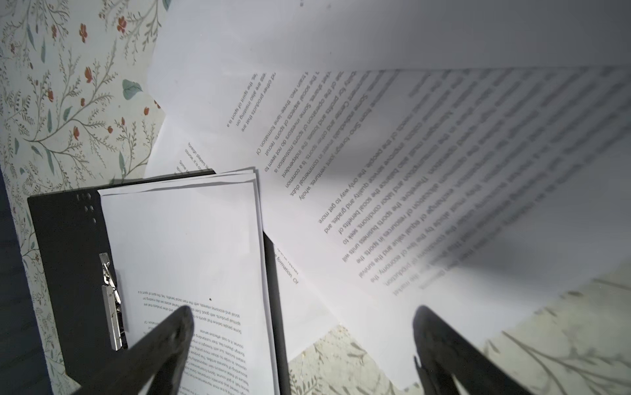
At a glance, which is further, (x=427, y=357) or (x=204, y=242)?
(x=204, y=242)

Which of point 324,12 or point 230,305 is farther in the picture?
point 230,305

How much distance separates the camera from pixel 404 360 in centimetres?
13.2

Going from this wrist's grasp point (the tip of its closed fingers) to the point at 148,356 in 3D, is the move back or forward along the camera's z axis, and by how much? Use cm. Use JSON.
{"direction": "back", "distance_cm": 2.7}

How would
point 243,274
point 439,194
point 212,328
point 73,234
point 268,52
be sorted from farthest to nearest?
point 73,234 > point 212,328 > point 243,274 > point 268,52 > point 439,194

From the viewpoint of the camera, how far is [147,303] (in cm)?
24.0

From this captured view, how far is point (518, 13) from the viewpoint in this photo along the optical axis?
0.092m

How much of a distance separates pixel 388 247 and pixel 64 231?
1.468 ft

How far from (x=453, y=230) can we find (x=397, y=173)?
0.038 metres

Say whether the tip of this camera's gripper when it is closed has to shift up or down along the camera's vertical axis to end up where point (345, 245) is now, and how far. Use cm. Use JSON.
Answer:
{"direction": "up", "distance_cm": 2.0}

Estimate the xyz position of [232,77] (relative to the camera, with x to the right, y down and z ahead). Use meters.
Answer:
(-0.052, -0.078, 0.161)

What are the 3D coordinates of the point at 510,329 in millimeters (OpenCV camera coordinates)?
(100, 62, 107)

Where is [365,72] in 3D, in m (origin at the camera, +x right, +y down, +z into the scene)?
(0.033, -0.062, 0.121)

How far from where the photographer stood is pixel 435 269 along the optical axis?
0.118m

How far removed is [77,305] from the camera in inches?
13.30

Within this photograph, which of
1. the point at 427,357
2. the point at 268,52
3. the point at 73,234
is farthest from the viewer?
the point at 73,234

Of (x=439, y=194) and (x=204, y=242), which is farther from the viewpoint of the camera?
(x=204, y=242)

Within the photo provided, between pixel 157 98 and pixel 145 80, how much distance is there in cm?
2.3

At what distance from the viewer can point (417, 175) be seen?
116mm

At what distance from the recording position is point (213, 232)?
183 millimetres

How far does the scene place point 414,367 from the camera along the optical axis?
0.129 m

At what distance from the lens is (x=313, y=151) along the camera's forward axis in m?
0.141

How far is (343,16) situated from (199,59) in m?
0.114

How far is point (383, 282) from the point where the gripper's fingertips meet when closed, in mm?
60

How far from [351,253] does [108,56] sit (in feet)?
0.966

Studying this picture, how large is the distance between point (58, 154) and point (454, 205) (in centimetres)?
46.1

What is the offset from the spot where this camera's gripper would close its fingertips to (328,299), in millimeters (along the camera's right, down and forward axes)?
(17, 17, 54)
